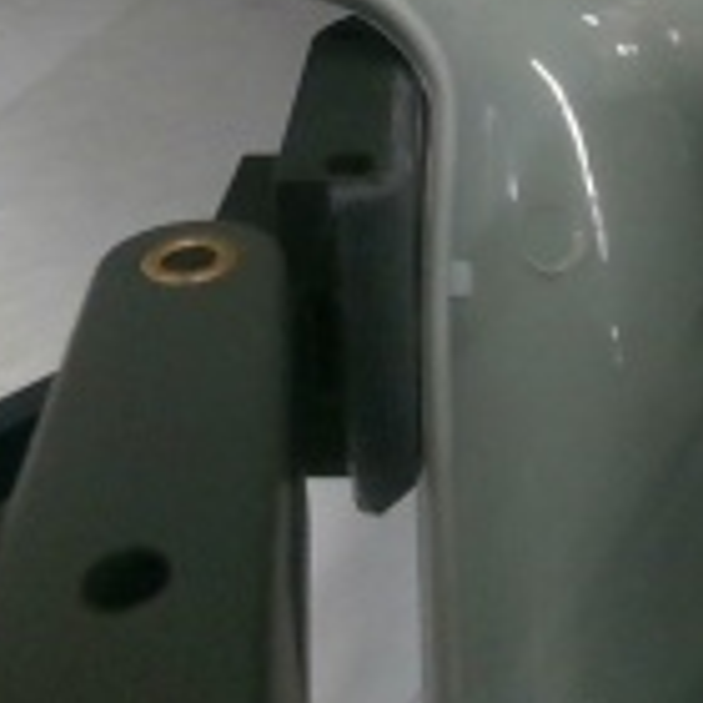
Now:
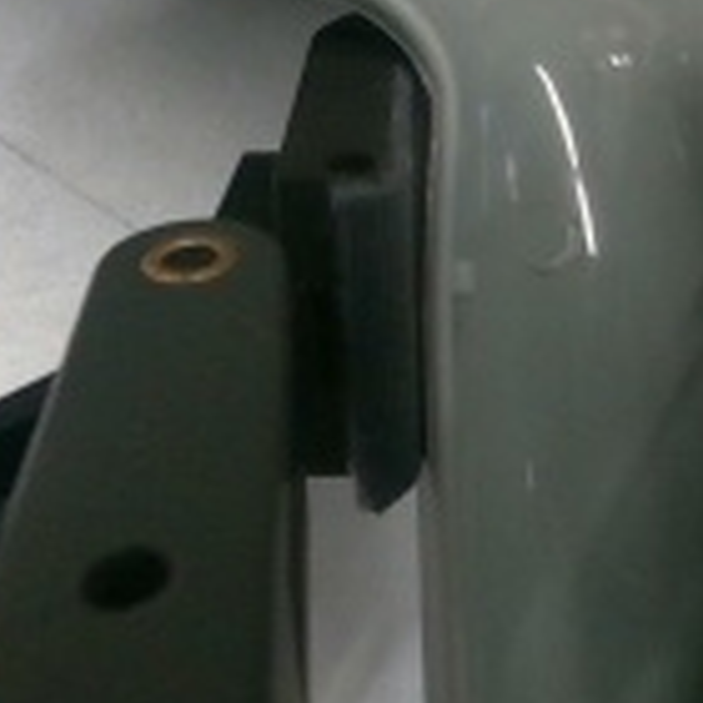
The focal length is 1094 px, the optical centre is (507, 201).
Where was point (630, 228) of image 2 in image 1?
moved
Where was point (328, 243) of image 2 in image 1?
on the gripper
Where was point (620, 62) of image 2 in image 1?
moved
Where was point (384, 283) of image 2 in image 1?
on the gripper
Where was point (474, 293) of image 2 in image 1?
moved
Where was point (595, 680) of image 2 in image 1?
moved
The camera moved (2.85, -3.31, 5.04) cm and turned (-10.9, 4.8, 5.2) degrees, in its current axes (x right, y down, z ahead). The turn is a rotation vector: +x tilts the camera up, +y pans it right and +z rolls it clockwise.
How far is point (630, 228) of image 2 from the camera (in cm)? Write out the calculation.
In image 1: it moved, so can't triangulate
Estimated depth ≈ 9.1 cm
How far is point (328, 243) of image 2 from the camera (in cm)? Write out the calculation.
In image 1: it moves with the camera, so can't triangulate
Estimated depth ≈ 7.5 cm
